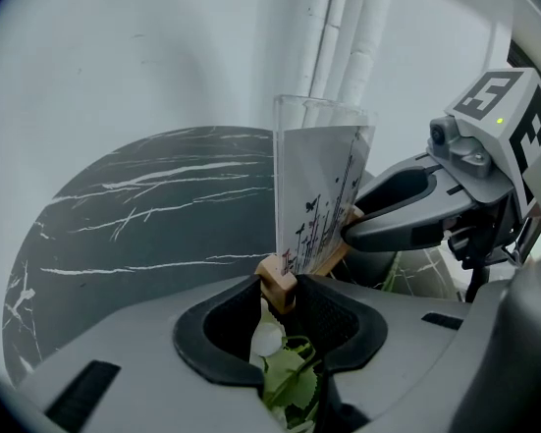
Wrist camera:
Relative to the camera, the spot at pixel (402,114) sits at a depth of 41.6cm.
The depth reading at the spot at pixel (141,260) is 12.9cm.
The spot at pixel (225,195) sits 20.5cm from the camera.
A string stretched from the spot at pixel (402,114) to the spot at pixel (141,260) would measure 89.5cm.
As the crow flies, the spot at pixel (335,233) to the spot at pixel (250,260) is 8.6cm.
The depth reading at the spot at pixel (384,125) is 48.4cm.
